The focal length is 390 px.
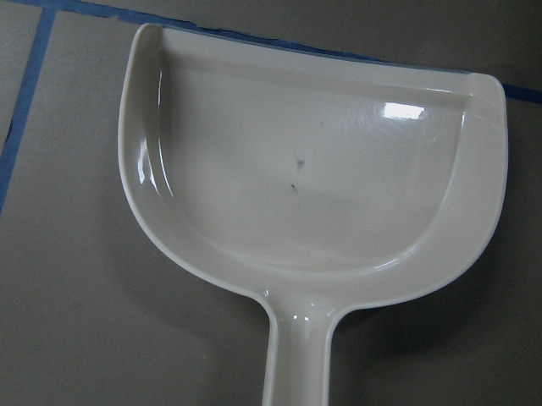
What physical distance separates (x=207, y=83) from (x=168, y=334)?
163 millimetres

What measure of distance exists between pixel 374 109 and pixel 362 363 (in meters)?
0.165

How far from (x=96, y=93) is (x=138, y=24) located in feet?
0.189

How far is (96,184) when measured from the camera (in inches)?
9.90

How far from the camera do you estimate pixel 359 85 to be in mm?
267

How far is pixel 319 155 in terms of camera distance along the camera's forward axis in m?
0.256

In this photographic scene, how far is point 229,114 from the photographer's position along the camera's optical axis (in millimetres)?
257

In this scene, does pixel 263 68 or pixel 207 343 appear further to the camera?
pixel 263 68

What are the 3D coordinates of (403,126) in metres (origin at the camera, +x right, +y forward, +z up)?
(0.089, 0.263, 0.052)

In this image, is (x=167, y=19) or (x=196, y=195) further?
(x=167, y=19)

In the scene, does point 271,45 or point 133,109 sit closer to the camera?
point 133,109

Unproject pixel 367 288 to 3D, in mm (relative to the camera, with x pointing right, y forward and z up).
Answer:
(57, 232, -50)

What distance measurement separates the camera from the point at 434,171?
0.852ft

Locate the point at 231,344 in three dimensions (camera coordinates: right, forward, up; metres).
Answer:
(-0.024, 0.243, -0.087)

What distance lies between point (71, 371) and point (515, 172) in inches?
12.37

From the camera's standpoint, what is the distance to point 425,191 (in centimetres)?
25.7

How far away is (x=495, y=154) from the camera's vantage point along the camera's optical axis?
0.816ft

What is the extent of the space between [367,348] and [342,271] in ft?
0.171

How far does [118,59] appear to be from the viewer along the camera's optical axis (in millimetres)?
265

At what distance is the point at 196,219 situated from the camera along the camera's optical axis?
0.246 meters

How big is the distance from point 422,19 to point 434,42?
2.0 cm
